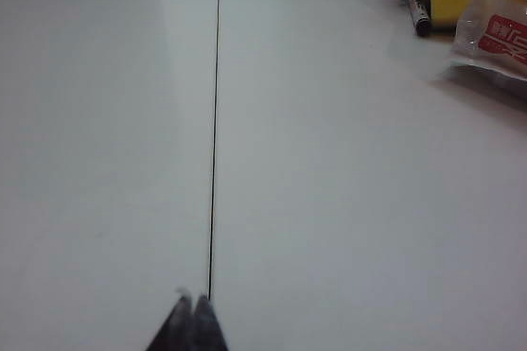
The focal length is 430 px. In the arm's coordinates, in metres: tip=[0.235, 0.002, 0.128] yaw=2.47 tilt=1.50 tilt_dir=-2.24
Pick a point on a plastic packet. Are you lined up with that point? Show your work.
Plastic packet: pixel (500, 24)
Where the gripper would land if lowered straight down: below the image
Gap right in the image ≈ 0.212 m
Gap up in the image ≈ 0.278 m
Image right, in the arm's axes = (cos(yaw), sin(yaw)) = (cos(2.47), sin(2.47)) = (-0.783, 0.622)
Image up, in the arm's axes = (-sin(yaw), cos(yaw)) = (-0.622, -0.783)
Move = gap right × image right + gap up × image up = 0.212 × (-0.783, 0.622) + 0.278 × (-0.622, -0.783) = (-0.339, -0.086) m
New position = tip + move = (0.235, 0.002) + (-0.339, -0.086) = (-0.104, -0.084) m
Length of the move = √((-0.339)² + (-0.086)²) = 0.350 m
Lined up (within 0.02 m)? 0.350 ≥ 0.02, so no
